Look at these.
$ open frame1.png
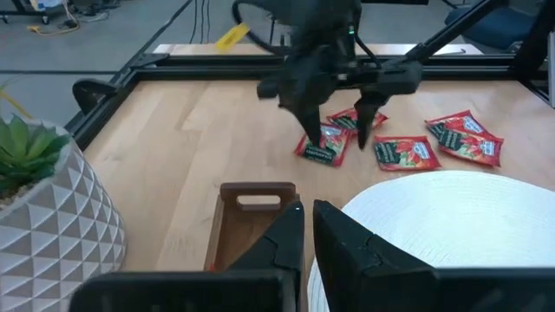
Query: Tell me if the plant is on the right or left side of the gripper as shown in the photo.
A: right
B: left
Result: B
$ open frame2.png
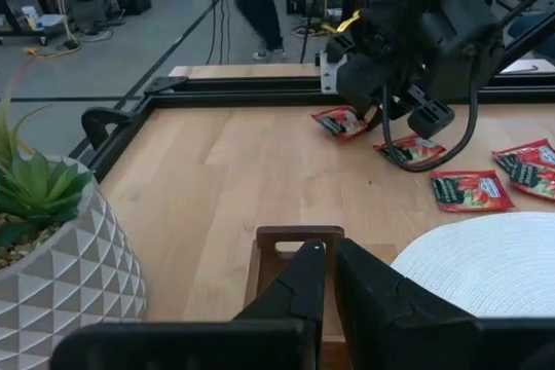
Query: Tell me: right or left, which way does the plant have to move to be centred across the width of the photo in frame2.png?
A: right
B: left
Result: A
